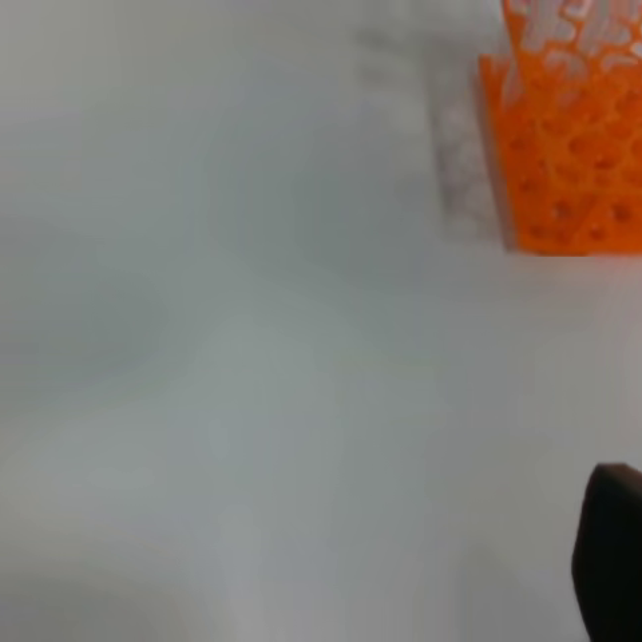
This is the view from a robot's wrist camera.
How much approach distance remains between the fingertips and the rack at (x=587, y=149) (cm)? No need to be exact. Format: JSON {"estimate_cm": 36}
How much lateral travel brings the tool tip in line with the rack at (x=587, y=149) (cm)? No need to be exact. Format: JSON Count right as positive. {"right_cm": 18}
